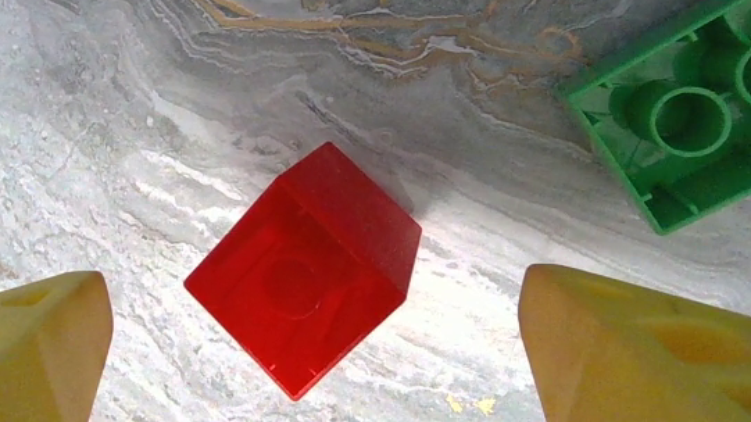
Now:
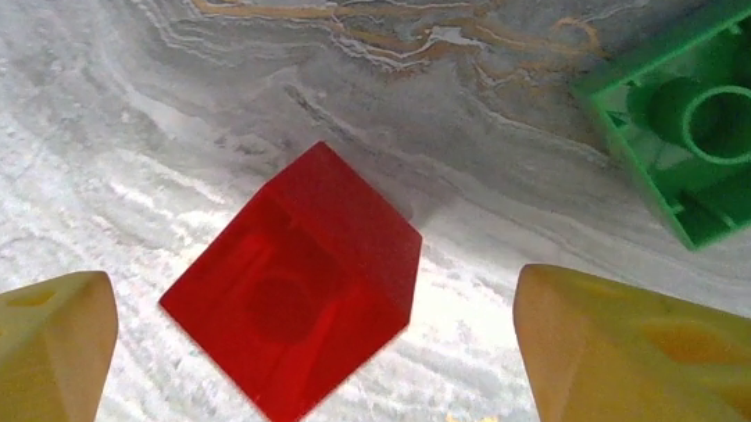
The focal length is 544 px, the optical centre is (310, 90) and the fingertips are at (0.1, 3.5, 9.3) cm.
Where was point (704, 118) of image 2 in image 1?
[675, 117]
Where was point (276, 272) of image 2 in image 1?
[289, 256]
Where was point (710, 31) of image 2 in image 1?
[673, 38]
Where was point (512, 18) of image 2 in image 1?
[502, 28]
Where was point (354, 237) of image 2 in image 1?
[359, 227]
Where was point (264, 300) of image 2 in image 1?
[279, 282]
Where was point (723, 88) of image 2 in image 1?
[684, 89]
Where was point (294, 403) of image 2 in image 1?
[306, 373]
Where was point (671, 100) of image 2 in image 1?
[645, 101]
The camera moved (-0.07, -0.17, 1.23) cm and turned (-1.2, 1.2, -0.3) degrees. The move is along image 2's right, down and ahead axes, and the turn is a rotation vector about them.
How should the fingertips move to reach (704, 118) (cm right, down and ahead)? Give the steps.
Match in image 1: (675, 117)
Lens distortion: small
Corrected for the turn = (675, 117) rotated by (1.2, -1.2, 0.3) degrees = (658, 107)
Disparity in x = 658 - 704 = -46 px
Pixels from centre = 658 - 310 = 348 px
Depth = (focal length * move right - pixels from centre * move ahead) / disparity = (544 * (-0.07) - 348 * 1.23) / (-46) = (-38.08 - 428.04) / (-46) = -466.12 / (-46) = 10.1 cm
Right of the camera = (x - centre x) * depth / focal length = (704 - 310) * 10.1 / 544 = 7.3 cm
Down from the camera = (y - centre y) * depth / focal length = (118 - 90) * 10.1 / 544 = 0.5 cm
Offset = (right, down, depth) - fingertips = (7.3, 0.5, 10.1) - (0.1, 3.5, 9.3) = (7.2, -3.0, 0.8) cm
Between the fingers? no
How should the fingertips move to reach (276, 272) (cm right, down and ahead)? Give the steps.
Match in image 1: (289, 256)
Lens distortion: small
Corrected for the turn = (289, 256) rotated by (1.2, -1.2, 0.3) degrees = (277, 244)
Disparity in y = 244 - 272 = -28 px
Pixels from centre = 244 - 90 = 154 px
Depth = (focal length * move down - pixels from centre * move ahead) / disparity = (544 * (-0.17) - 154 * 1.23) / (-28) = (-92.48 - 189.42) / (-28) = -281.9 / (-28) = 10.1 cm
Right of the camera = (x - centre x) * depth / focal length = (276 - 310) * 10.1 / 544 = -0.6 cm
Down from the camera = (y - centre y) * depth / focal length = (272 - 90) * 10.1 / 544 = 3.4 cm
Offset = (right, down, depth) - fingertips = (-0.6, 3.4, 10.1) - (0.1, 3.5, 9.3) = (-0.7, -0.1, 0.8) cm
Between the fingers? maybe
